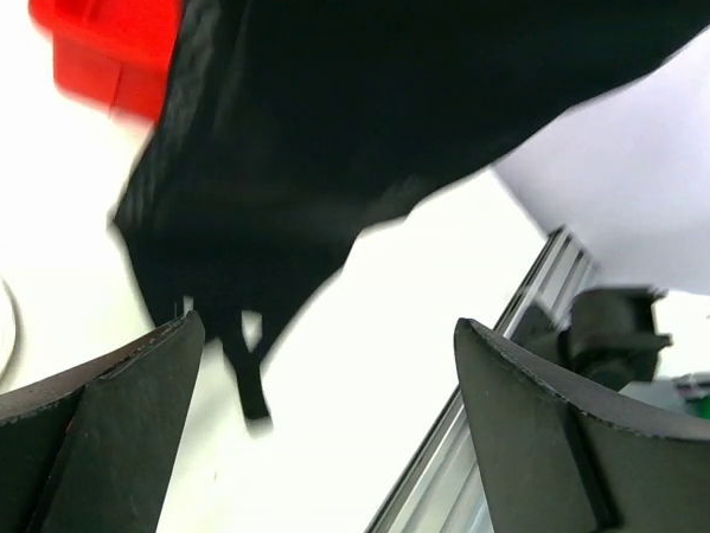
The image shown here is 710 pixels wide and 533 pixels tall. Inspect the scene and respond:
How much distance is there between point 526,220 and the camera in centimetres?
67.3

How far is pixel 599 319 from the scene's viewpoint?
0.416m

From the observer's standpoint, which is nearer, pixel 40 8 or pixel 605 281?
pixel 40 8

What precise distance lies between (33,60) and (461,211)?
1.518ft

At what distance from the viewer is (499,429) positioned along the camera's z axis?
10.8 cm

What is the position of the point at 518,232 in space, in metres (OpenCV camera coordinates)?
(0.226, -0.047, 0.646)

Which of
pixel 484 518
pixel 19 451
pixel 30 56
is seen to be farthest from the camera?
pixel 484 518

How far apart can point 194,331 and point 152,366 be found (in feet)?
0.105

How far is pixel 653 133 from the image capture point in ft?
1.913

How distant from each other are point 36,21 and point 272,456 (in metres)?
0.333

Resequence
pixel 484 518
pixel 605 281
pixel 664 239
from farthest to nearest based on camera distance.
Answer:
pixel 605 281
pixel 664 239
pixel 484 518

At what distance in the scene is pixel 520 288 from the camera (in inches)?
23.33

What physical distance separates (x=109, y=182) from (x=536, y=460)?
1.179ft

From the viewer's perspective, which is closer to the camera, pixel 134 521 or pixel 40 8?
pixel 134 521

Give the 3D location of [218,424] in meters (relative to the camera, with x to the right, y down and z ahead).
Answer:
(-0.096, 0.111, 0.321)

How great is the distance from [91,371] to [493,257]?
544 millimetres

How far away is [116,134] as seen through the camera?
37.1 cm

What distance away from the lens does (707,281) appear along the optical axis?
638 mm

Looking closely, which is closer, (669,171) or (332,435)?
(332,435)

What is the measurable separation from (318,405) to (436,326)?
0.167 m

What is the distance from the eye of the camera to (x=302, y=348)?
1.259 ft

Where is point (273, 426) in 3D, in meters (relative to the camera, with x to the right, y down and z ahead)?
(-0.061, 0.119, 0.342)

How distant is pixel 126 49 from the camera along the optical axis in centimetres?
31.2
